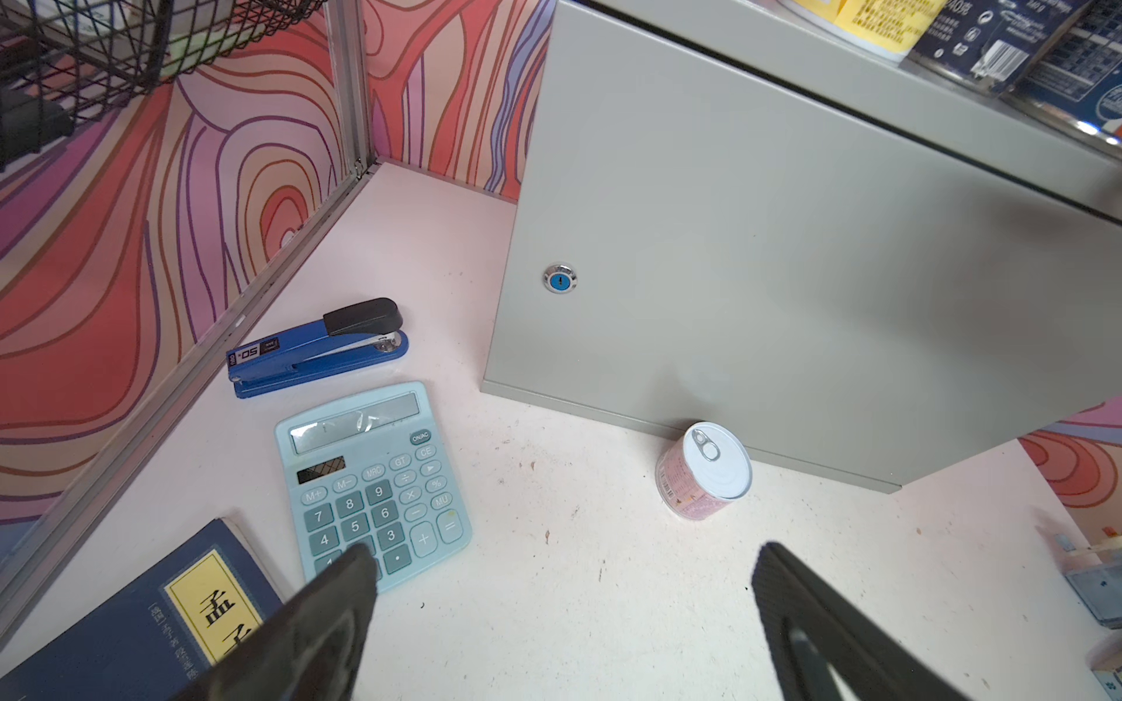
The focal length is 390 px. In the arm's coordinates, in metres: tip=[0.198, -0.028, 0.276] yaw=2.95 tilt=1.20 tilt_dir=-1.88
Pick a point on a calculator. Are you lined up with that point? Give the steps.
Calculator: at (370, 479)
Where the gripper would land if lowered vertically: (451, 664)
Offset right in the image ≈ -0.088 m
Offset up in the image ≈ 0.111 m
Image right, in the arm's axes = (cos(yaw), sin(yaw)) = (cos(2.95), sin(2.95)) = (-0.982, 0.190)
Image up, in the arm's axes = (-sin(yaw), cos(yaw)) = (-0.190, -0.982)
Move = offset right * image right + offset up * image up = -0.088 * (-0.982, 0.190) + 0.111 * (-0.190, -0.982) = (0.065, -0.126) m
Target = tip + move = (0.198, -0.028) + (0.065, -0.126) = (0.263, -0.154) m
Distance to move = sqrt(0.065^2 + (-0.126)^2) = 0.142 m
Lined up (within 0.02 m)? 0.142 >= 0.02, so no
